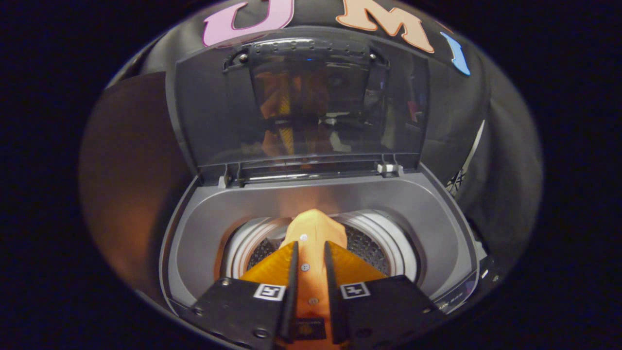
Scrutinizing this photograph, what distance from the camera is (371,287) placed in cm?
5.9

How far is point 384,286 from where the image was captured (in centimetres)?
5.7

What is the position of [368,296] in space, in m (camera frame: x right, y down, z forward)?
(0.025, 0.062, 0.052)

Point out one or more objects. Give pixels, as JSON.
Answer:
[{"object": "lid", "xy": [302, 102]}, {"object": "open washer", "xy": [204, 228]}, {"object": "orange shirt", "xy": [311, 233]}, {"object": "drum", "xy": [374, 243]}]

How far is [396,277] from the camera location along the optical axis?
6.3 cm

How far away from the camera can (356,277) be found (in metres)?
0.076

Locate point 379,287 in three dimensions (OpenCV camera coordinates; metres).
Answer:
(0.032, 0.060, 0.057)

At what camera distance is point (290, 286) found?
7.0 centimetres

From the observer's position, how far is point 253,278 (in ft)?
0.241

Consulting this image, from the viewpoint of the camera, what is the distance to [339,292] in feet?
0.195

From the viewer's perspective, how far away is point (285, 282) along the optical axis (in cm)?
7.4
